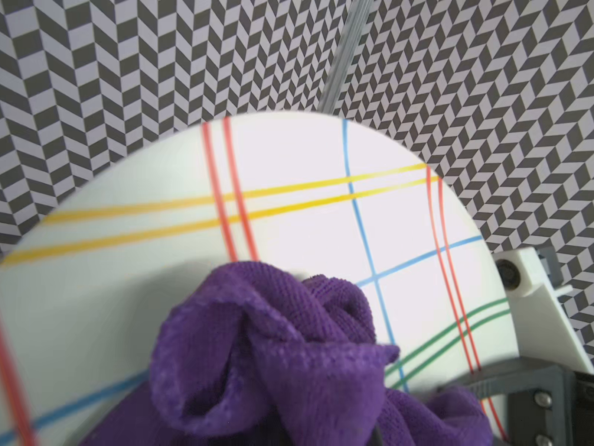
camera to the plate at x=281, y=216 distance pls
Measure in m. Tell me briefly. Approximately 0.099 m.
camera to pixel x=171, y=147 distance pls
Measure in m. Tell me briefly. Approximately 0.087 m.
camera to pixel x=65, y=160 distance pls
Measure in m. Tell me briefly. Approximately 0.375 m.
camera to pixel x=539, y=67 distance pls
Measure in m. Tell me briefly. Approximately 0.419 m.
